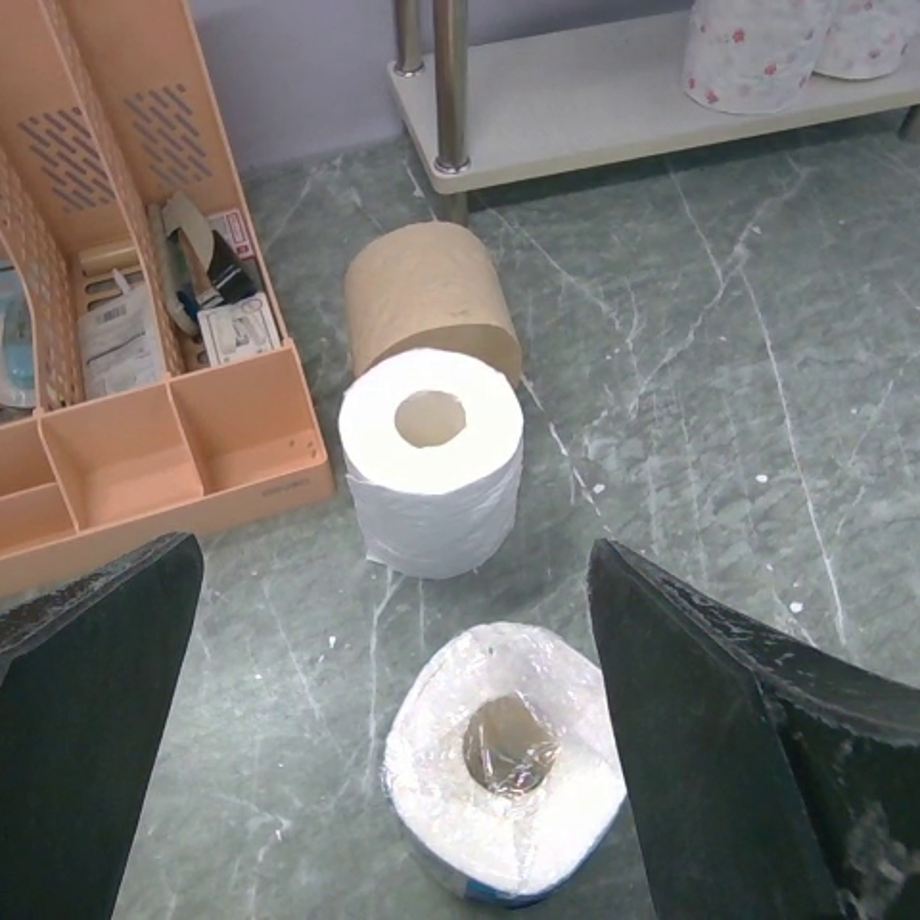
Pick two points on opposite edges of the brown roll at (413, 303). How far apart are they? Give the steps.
Actual span ≈ 11.3 cm
Endpoints: (345, 303), (506, 303)
Apparent span = 506 − 345 = 161 px
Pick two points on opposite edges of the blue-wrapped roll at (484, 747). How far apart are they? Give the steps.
Actual span ≈ 9.6 cm
Endpoints: (413, 690), (600, 840)
Apparent span = √((600 − 413)² + (840 − 690)²) = 240 px
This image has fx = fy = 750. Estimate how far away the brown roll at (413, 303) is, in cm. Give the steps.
Distance = focal length × actual span ÷ apparent span = 750 × 11.3 ÷ 161 = 52.6 cm
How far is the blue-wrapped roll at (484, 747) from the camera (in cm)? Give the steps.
Distance = focal length × actual span ÷ apparent span = 750 × 9.6 ÷ 240 = 30.0 cm
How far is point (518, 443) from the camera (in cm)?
41.5
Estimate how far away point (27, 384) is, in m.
0.559
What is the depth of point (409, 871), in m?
0.390
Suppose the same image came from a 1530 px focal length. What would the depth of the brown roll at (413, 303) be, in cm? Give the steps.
Distance = focal length × actual span ÷ apparent span = 1530 × 11.3 ÷ 161 = 107.4 cm
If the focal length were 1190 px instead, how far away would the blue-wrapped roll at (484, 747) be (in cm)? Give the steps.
Distance = focal length × actual span ÷ apparent span = 1190 × 9.6 ÷ 240 = 47.6 cm
